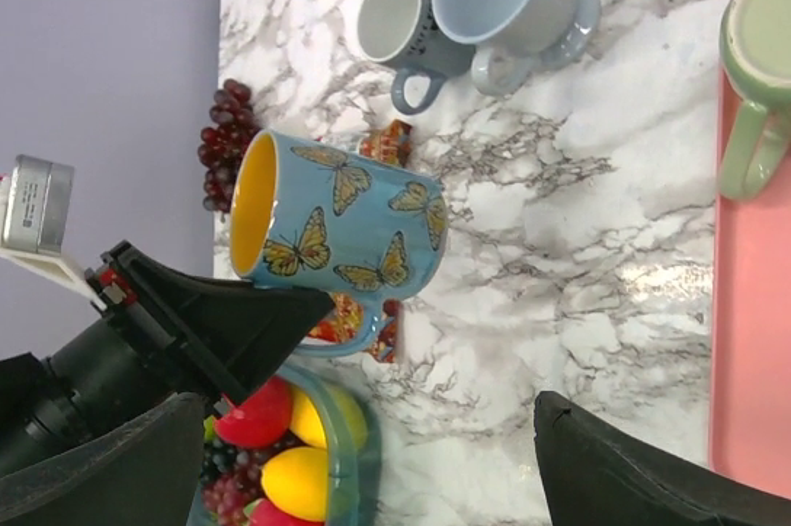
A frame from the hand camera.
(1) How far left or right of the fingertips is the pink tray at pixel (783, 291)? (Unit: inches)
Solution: right by 9.2
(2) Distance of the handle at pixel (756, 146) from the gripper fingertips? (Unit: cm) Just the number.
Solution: 26.0
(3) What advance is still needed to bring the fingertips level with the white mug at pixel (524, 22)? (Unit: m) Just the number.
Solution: 0.292
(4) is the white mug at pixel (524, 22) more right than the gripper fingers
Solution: Yes
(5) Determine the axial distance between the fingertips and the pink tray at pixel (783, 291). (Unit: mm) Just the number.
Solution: 145
